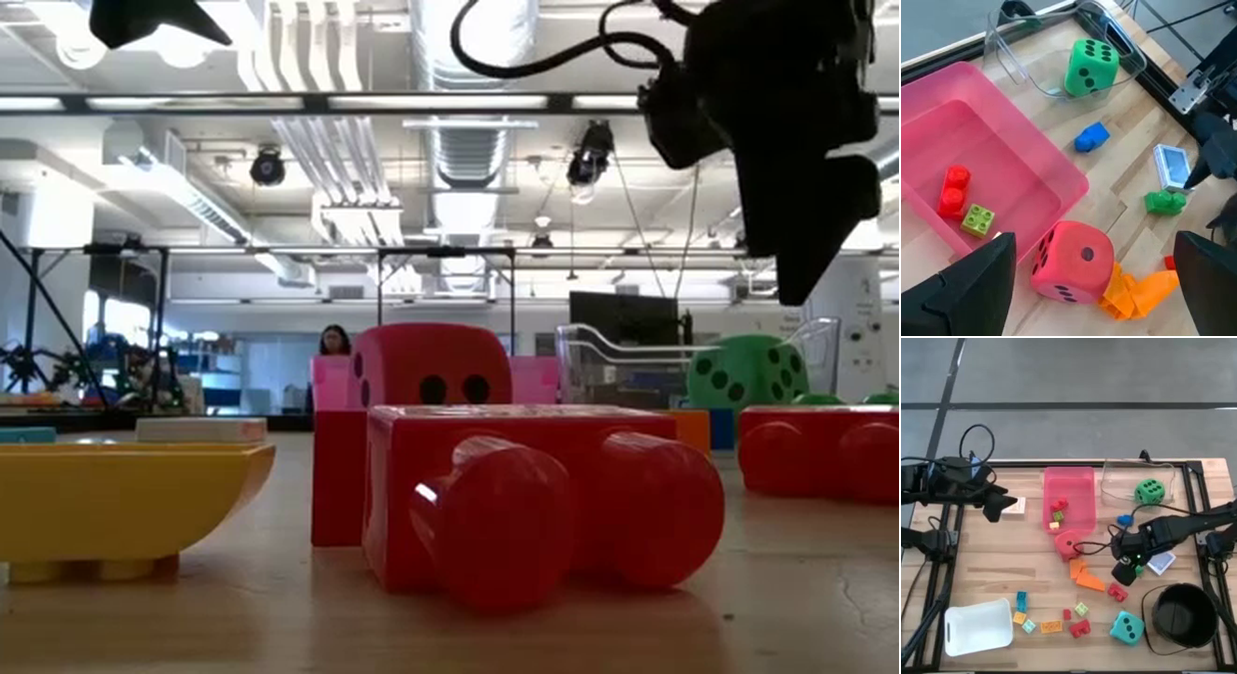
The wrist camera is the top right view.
> How far ahead, along the approach direction, is the red brick @ (954, 191) from the gripper fingers?
A. 17.9 cm
B. 11.4 cm
C. 28.0 cm
C.
> how far the lime brick @ (981, 216) from gripper fingers
A. 33.0 cm
B. 72.0 cm
A.
> teleop check: sideways distance from claw to the red brick @ (954, 191)?
A. left: 15.0 cm
B. right: 15.0 cm
A.
